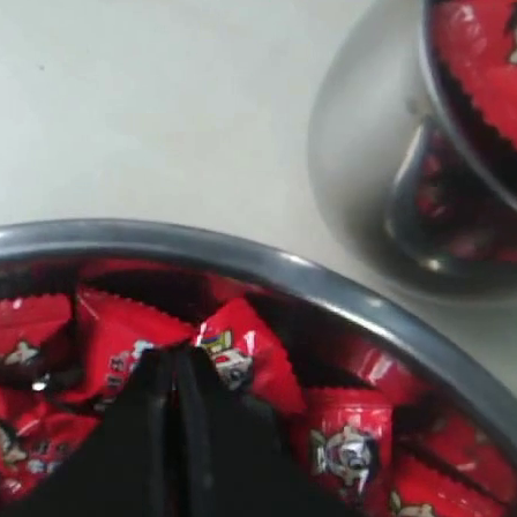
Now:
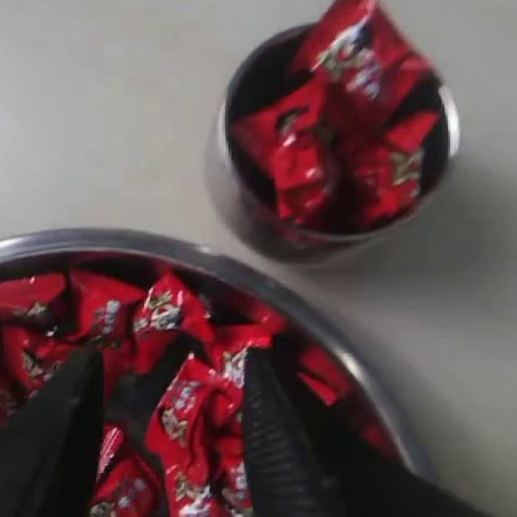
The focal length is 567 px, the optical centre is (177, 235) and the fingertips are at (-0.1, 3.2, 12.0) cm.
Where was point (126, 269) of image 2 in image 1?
[166, 292]
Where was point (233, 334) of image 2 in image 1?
[332, 403]
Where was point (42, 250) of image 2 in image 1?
[35, 250]
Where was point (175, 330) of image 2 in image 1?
[244, 393]
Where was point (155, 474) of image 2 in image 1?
out of view
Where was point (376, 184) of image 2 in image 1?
out of view
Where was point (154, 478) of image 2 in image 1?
out of view
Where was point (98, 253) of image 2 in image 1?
[127, 261]
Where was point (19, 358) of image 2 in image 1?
out of view
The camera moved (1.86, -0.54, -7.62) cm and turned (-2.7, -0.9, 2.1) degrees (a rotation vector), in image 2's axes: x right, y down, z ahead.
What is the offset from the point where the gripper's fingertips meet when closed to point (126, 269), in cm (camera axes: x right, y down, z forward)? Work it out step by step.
Same point in image 1: (166, 292)
Lens distortion: small
Without the rotation = (166, 292) rotated by (2.7, 0.9, -2.1) degrees = (177, 265)
Disparity in x = 177 - 126 = 51 px
Pixels from centre = 177 - 177 = 0 px
Depth = (focal length * move right - pixels from centre * move ahead) / disparity = (567 * 1.86 - 0 * (-7.62)) / 51 = (1054.62 - 0) / 51 = 1054.62 / 51 = 20.7 cm
Right of the camera = (x - centre x) * depth / focal length = (126 - 177) * 20.7 / 567 = -1.9 cm
Down from the camera = (y - centre y) * depth / focal length = (269 - 235) * 20.7 / 567 = 1.2 cm
From the fingertips = (right, down, depth) - fingertips = (-1.9, 1.2, 20.7) - (-0.1, 3.2, 12.0) = (-1.8, -2.0, 8.7) cm
If I closed now, would that point be between the fingertips? no
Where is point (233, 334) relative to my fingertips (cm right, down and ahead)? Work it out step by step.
Same point in image 1: (332, 403)
Lens distortion: small
Without the rotation = (332, 403) rotated by (2.7, 0.9, -2.1) degrees = (345, 369)
Disparity in x = 345 - 233 = 112 px
Pixels from centre = 345 - 177 = 168 px
Depth = (focal length * move right - pixels from centre * move ahead) / disparity = (567 * 1.86 - 168 * (-7.62)) / 112 = (1054.62 - (-1280.16)) / 112 = 2334.78 / 112 = 20.8 cm
Right of the camera = (x - centre x) * depth / focal length = (233 - 177) * 20.8 / 567 = 2.1 cm
Down from the camera = (y - centre y) * depth / focal length = (334 - 235) * 20.8 / 567 = 3.6 cm
From the fingertips = (right, down, depth) - fingertips = (2.1, 3.6, 20.8) - (-0.1, 3.2, 12.0) = (2.2, 0.4, 8.8) cm
If I closed now, would that point be between the fingertips? no
